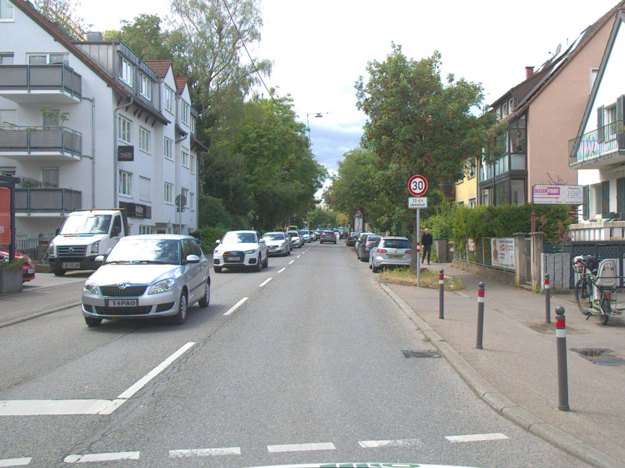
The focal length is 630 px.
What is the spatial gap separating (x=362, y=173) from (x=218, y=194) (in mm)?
12786

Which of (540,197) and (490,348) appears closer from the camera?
(490,348)

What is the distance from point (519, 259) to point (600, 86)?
998 cm

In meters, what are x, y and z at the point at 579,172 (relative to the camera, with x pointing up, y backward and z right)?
(2.47, -26.16, 11.28)

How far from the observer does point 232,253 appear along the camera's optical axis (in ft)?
81.7

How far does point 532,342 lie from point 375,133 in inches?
483

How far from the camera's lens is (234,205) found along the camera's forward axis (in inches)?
2198

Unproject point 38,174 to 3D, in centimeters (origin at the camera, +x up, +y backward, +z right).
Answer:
(271, -3082, -1314)

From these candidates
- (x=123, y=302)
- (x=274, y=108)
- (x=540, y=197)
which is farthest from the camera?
(x=274, y=108)

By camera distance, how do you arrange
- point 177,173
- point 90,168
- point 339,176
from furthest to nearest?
1. point 339,176
2. point 177,173
3. point 90,168

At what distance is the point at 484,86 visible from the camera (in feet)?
69.0

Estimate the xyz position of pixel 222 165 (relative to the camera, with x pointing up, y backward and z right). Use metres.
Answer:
(5.82, -56.63, -8.07)

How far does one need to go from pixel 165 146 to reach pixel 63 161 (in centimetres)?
831

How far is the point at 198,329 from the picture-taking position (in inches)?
400

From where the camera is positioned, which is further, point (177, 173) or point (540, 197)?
point (177, 173)

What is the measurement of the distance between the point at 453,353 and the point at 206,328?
4.16 metres

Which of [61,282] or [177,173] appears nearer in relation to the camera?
[61,282]

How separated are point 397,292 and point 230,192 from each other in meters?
42.2

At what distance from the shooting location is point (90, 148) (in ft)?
101

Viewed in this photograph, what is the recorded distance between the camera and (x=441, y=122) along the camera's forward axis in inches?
732

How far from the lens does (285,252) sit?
3858 cm

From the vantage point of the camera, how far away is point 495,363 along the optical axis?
24.6 feet

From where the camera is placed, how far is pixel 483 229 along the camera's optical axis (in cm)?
2162
